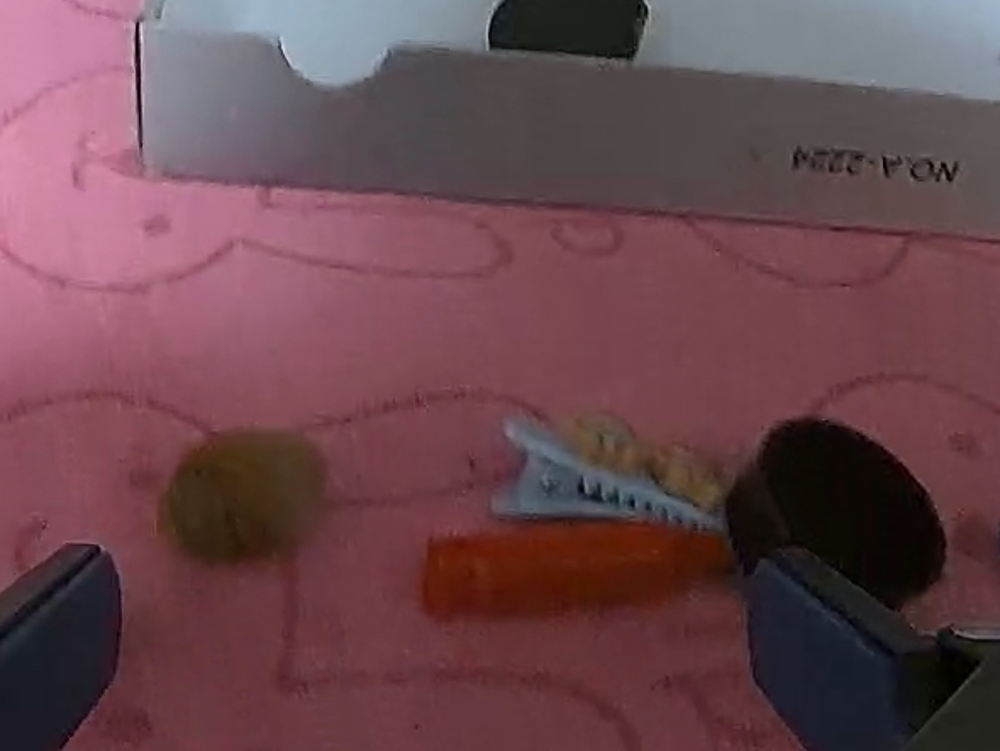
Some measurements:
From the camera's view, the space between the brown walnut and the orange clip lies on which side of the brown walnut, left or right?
right
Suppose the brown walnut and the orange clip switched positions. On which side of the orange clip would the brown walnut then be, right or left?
right
